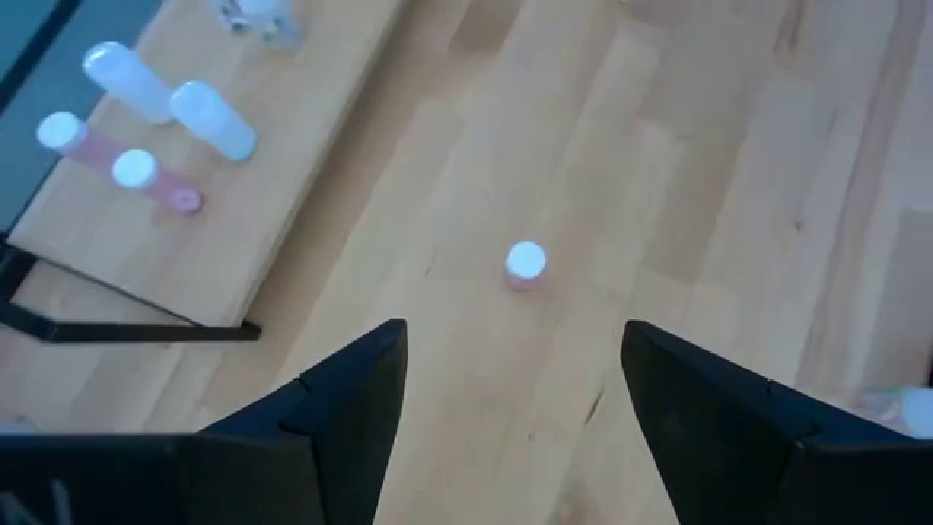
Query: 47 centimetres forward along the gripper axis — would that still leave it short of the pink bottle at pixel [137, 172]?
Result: no
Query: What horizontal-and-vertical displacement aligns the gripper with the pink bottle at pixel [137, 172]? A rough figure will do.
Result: left by 23 centimetres and up by 1 centimetre
